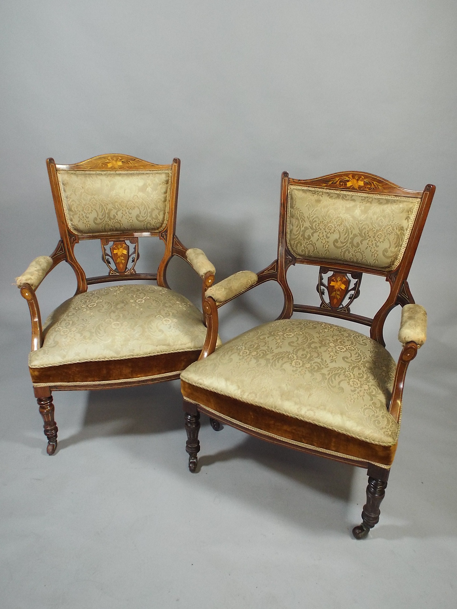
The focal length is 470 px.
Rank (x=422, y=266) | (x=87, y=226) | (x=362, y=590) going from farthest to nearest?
(x=422, y=266) → (x=87, y=226) → (x=362, y=590)

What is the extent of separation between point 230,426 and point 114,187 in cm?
116

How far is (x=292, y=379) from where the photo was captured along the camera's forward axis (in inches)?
59.3

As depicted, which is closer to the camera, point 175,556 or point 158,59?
point 175,556

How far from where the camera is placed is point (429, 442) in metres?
2.04

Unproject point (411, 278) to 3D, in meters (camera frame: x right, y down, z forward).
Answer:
(1.00, -0.14, 2.57)

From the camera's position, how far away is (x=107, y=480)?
1.79 metres

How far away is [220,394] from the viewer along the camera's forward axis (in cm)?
158

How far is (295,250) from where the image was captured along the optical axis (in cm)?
194

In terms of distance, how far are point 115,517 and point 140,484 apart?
17 cm

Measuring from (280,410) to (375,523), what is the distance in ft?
1.70

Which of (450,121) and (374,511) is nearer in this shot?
(374,511)

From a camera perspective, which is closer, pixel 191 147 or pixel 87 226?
pixel 87 226

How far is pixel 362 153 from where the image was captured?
7.77 ft

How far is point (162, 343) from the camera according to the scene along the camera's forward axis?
1786 mm

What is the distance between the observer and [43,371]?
1738 millimetres

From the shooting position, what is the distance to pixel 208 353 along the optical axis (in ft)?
5.65

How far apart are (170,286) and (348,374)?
62.8 inches

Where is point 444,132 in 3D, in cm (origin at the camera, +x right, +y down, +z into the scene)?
(104, -83, 227)

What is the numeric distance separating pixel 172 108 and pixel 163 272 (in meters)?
0.91

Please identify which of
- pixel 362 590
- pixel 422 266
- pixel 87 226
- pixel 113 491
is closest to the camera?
pixel 362 590

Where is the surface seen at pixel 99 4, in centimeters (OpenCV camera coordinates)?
(-64, -149, 234)

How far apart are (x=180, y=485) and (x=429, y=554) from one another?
0.88 m
